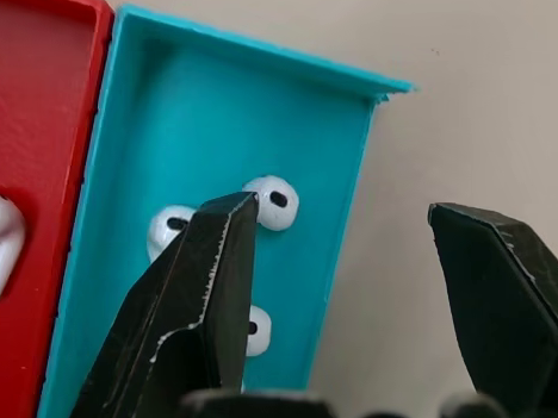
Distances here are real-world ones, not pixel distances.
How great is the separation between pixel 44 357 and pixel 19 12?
0.098 meters

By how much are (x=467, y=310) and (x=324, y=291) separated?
0.243 feet

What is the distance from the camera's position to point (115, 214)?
14.7 centimetres

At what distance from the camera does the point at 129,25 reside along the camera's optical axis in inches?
4.48

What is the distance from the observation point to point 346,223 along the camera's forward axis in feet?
0.501

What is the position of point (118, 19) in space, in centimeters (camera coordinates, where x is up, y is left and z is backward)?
(4.4, 3.7, -10.9)

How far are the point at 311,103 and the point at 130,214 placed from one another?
0.066 m

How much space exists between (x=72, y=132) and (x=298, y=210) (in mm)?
73

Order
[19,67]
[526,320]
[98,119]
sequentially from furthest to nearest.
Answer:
[19,67]
[98,119]
[526,320]

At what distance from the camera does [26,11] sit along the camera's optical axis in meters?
0.134

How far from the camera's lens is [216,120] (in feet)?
0.482

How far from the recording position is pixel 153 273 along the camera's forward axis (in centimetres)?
7.1

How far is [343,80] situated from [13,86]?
0.095m

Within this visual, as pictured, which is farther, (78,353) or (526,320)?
(78,353)

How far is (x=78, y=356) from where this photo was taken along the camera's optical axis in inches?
5.68

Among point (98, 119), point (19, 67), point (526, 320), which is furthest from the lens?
point (19, 67)

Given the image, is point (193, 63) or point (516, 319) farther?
point (193, 63)

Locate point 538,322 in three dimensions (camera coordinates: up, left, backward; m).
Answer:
(-0.016, -0.036, -0.063)

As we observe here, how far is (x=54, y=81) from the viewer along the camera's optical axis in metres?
0.139

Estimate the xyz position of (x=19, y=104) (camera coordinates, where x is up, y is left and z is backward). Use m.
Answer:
(0.031, 0.075, -0.139)

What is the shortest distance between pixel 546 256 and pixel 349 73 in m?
0.072

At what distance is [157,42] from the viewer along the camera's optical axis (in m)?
0.139

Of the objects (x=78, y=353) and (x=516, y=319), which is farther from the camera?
(x=78, y=353)
